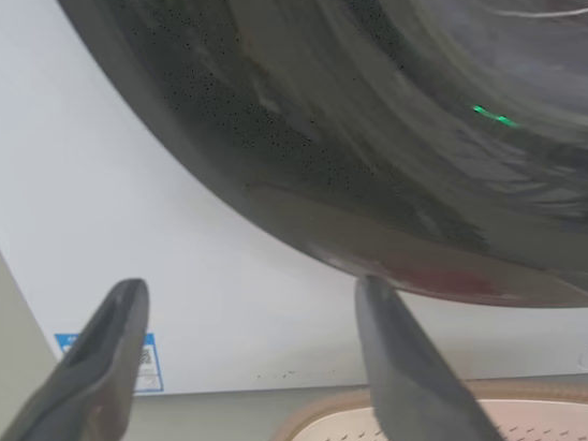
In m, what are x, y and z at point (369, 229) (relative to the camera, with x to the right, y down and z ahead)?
(0.036, 0.004, 0.256)

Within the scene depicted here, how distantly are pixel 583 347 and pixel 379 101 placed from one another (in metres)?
0.38

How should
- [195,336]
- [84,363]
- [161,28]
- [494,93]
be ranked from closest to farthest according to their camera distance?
[84,363], [161,28], [494,93], [195,336]

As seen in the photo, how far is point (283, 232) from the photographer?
9.75 inches

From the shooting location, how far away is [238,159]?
0.21 meters

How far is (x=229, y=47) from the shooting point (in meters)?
0.18

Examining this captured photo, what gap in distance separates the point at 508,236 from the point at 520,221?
1.0 cm

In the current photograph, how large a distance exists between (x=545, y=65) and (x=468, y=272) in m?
0.11

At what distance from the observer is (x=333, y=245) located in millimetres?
259

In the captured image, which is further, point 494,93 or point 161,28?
point 494,93

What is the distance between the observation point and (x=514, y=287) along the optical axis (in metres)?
0.30

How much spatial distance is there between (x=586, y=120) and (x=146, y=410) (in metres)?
0.42

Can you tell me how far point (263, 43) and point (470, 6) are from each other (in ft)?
0.31

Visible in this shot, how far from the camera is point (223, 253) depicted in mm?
312

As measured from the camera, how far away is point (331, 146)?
22.0cm

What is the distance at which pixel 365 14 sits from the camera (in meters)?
0.20

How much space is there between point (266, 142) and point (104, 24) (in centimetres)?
7.3

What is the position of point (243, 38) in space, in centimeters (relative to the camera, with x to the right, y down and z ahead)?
(-1.7, -6.1, 18.0)

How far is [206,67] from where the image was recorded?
0.603ft

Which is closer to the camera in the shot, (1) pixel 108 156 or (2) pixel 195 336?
(1) pixel 108 156

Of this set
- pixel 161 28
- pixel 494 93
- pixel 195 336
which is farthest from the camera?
pixel 195 336

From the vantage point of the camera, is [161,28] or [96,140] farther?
[96,140]

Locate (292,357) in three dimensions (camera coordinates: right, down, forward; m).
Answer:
(-0.002, 0.113, 0.427)
